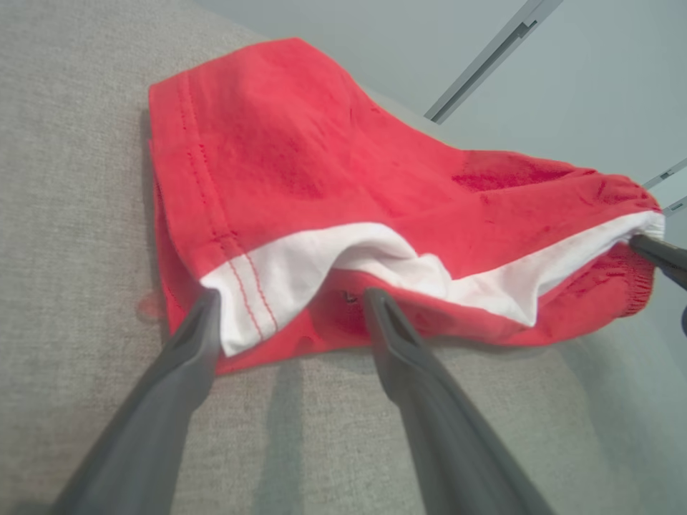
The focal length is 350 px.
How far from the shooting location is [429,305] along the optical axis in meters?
0.138

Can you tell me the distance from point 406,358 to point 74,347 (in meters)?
0.091

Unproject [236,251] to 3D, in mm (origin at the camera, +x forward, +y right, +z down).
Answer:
(103, -32, -2)

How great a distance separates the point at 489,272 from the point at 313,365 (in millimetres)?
109

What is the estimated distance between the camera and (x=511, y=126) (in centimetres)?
91.0

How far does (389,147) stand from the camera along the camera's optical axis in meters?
0.231

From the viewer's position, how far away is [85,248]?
0.344 ft

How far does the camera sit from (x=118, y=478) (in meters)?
0.053

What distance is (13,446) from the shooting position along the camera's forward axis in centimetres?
7.4

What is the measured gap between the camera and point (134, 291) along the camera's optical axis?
108 mm

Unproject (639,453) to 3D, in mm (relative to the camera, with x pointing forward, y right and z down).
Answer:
(291, 229, 152)

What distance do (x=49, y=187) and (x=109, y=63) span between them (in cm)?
8.6

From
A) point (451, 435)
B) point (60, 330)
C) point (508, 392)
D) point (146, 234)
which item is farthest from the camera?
point (508, 392)

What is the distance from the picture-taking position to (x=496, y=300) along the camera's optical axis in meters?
0.181

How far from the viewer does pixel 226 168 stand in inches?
4.63

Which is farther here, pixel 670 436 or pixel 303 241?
pixel 670 436

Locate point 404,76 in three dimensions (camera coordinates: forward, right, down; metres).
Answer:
(0.695, 0.119, -0.354)

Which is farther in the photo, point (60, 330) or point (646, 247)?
point (646, 247)

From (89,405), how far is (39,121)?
10.7 centimetres

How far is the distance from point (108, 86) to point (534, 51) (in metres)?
0.839

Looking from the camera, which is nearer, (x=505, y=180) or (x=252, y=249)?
(x=252, y=249)

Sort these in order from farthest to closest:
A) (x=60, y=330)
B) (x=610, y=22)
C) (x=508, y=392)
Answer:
1. (x=610, y=22)
2. (x=508, y=392)
3. (x=60, y=330)

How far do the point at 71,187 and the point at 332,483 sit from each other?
0.454 feet
